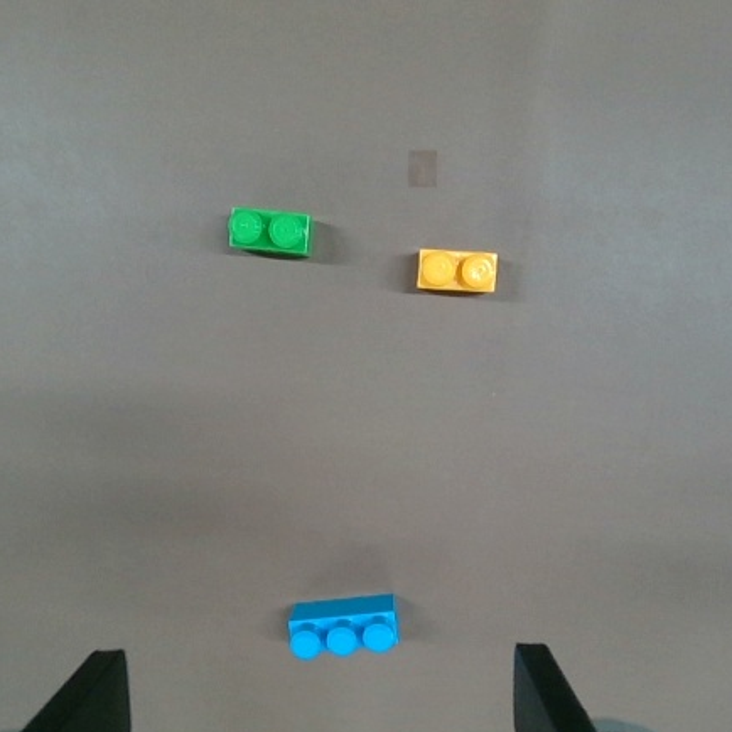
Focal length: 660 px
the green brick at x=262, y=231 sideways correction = Left by 2.8 in.
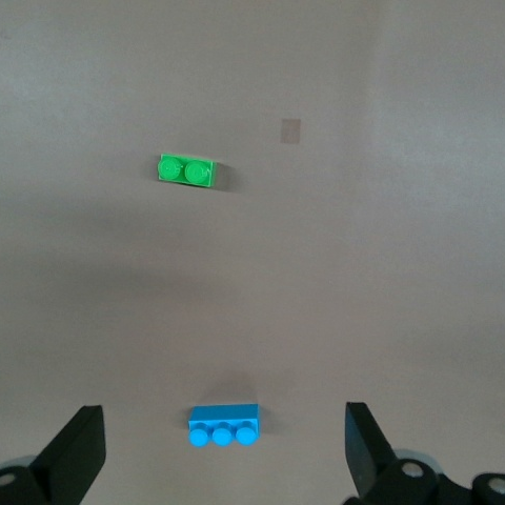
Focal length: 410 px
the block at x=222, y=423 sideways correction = Left by 1.2 in.
